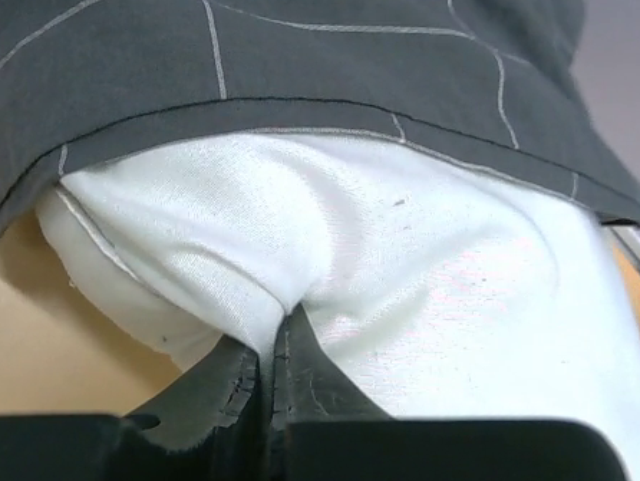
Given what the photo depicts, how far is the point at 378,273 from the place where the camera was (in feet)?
0.50

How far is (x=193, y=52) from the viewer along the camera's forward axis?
13.8cm

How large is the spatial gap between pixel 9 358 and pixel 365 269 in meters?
0.23

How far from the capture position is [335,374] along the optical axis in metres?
0.10

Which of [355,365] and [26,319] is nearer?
[355,365]

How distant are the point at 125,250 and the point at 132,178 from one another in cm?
1.7

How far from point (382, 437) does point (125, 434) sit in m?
0.02

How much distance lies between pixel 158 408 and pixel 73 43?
99 millimetres

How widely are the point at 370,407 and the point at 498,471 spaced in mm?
49

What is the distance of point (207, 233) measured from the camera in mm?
126

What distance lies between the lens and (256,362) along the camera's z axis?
0.10 meters

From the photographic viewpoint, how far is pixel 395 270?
0.514 feet

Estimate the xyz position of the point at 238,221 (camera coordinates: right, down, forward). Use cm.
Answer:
(-1.9, -0.5, 13.0)

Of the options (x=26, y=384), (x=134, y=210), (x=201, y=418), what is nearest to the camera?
(x=201, y=418)

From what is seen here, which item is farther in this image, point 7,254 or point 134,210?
point 7,254

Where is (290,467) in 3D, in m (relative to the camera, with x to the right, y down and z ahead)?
(-0.002, 0.013, 0.032)

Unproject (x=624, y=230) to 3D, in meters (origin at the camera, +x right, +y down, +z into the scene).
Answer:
(0.262, -0.009, 0.495)

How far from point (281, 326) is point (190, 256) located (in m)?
0.03

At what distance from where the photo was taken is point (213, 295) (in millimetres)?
121

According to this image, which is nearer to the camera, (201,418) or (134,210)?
(201,418)

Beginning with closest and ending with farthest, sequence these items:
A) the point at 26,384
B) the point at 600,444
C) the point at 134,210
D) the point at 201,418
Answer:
the point at 600,444, the point at 201,418, the point at 134,210, the point at 26,384

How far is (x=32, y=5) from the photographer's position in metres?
0.14

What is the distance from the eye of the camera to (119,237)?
5.10 inches
